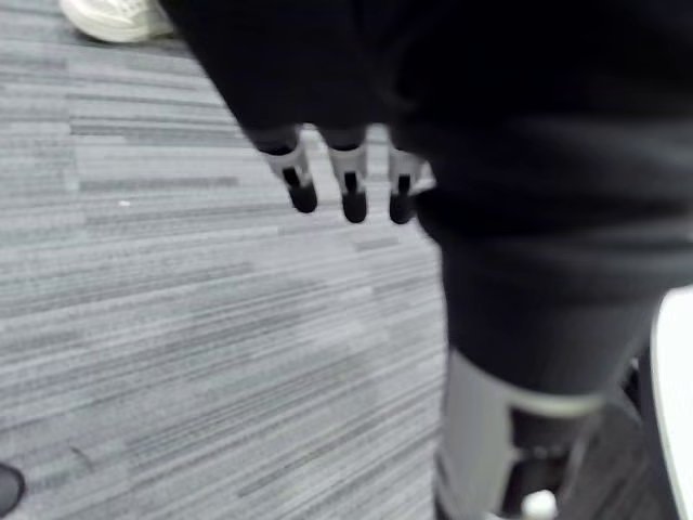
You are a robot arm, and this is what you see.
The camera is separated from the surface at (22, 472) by 34 cm.
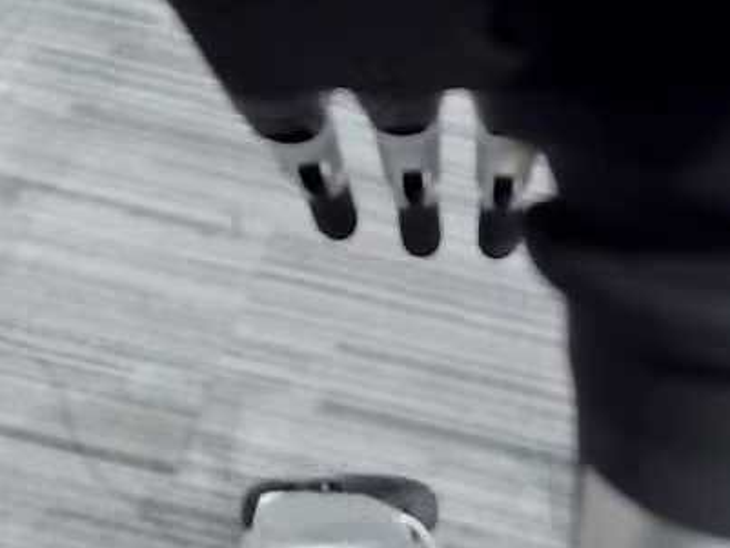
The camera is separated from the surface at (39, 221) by 64 cm.
